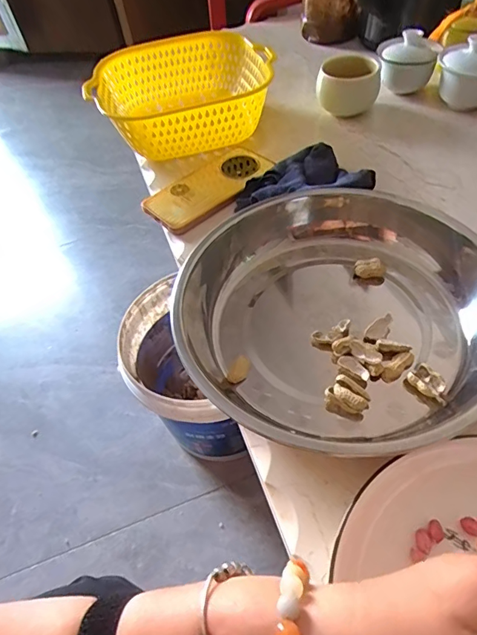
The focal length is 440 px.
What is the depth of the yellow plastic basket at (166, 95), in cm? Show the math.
Endpoints: (81, 95), (275, 57)
Actual size: about 27.8 cm
Apparent size = sqrt((275 - 81)^2 + (95 - 57)^2) = 198 px
Distance from the camera = focal length * actual size / apparent size = 440 * 27.8 / 198 = 61.8 cm
